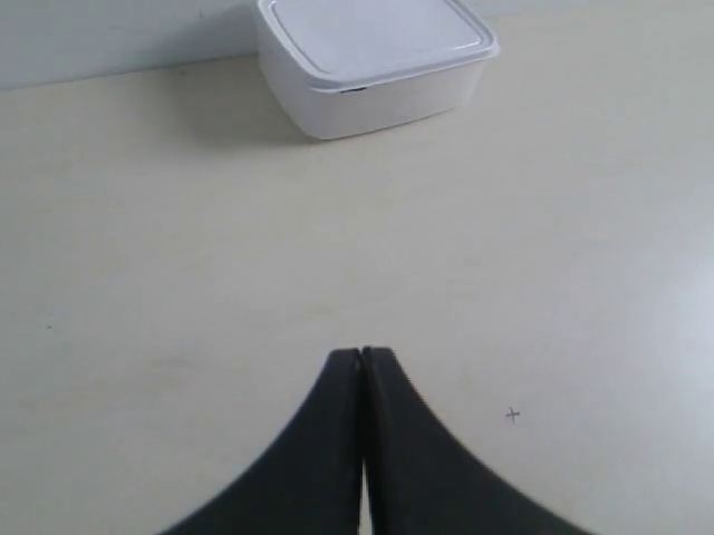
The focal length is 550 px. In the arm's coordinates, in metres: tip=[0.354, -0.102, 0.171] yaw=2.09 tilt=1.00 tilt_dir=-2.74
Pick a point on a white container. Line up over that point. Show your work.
White container: at (353, 67)
Where the gripper would land: (287, 533)
Offset right in the picture ~ 0.022 m
Offset up in the picture ~ 0.304 m
Picture right, in the arm's axes = (cos(yaw), sin(yaw)) = (cos(2.09), sin(2.09)) = (-0.496, 0.868)
Picture up, in the arm's axes = (-sin(yaw), cos(yaw)) = (-0.868, -0.496)
Move = offset right * picture right + offset up * picture up = 0.022 * (-0.496, 0.868) + 0.304 * (-0.868, -0.496) = (-0.275, -0.132) m
Target = tip + move = (0.354, -0.102) + (-0.275, -0.132) = (0.079, -0.234) m
Distance to move = sqrt((-0.275)**2 + (-0.132)**2) = 0.305 m
Already lined up (within 0.02 m)? 0.305 >= 0.02, so no
